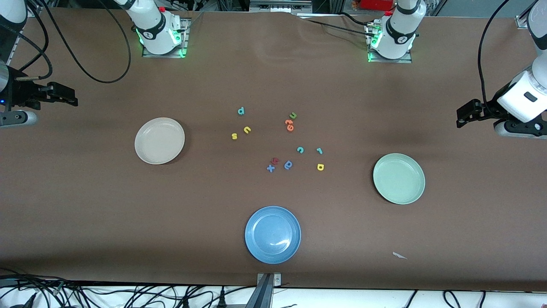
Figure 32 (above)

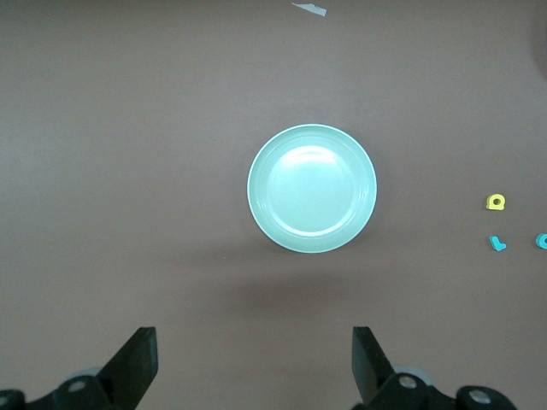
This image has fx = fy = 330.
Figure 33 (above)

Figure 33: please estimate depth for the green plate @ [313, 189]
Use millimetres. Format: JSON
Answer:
{"result_mm": 527}
